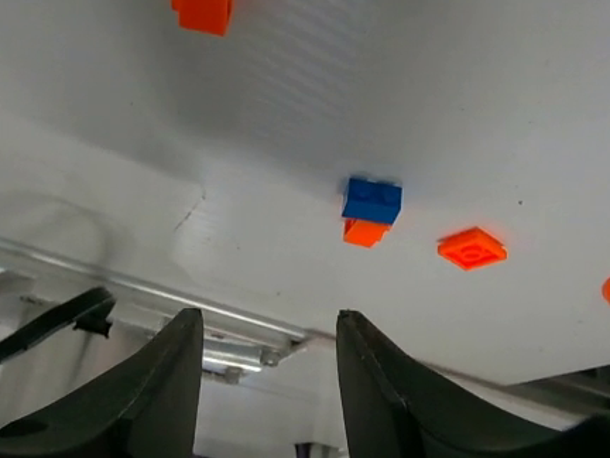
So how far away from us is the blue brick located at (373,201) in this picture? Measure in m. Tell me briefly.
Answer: About 0.16 meters.
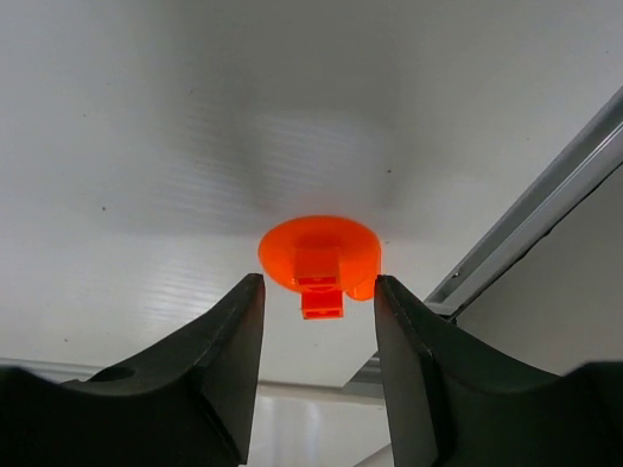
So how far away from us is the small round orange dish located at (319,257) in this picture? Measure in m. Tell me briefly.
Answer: About 0.16 meters.
